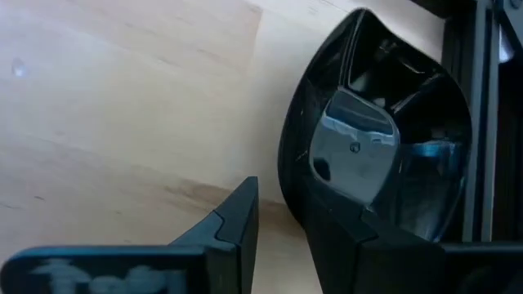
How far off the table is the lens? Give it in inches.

4.4 inches

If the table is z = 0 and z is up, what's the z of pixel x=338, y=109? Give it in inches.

0.9 inches

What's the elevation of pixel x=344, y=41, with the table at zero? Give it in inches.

1.2 inches

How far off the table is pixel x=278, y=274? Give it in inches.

0.0 inches

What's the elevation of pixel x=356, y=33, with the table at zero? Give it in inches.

1.3 inches

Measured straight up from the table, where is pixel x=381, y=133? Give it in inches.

0.9 inches

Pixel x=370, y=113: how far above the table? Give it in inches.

0.9 inches

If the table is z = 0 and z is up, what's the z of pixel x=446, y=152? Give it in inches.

1.2 inches

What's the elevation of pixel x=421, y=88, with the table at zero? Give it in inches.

1.2 inches

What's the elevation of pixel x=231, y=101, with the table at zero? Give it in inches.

0.0 inches

